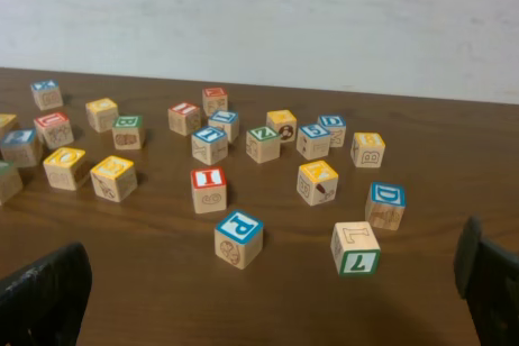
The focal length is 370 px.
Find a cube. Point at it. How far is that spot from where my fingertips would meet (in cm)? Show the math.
Where the fingertips would meet: pixel (269, 276), depth ≈ 9.5 cm
Cube: pixel (240, 228), depth ≈ 29.3 cm
Forward = object depth − fingertip depth = 29.3 − 9.5 = 19.8 cm
Right of the fingertips ≈ -2.3 cm
Down from the fingertips ≈ 3.4 cm
Straight-line distance = √(forward² + right² + down²) = √(19.8² + (-2.3)² + 3.4²) = 20.2 cm
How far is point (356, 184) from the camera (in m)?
0.402
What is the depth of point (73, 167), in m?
0.355
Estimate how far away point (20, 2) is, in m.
0.568
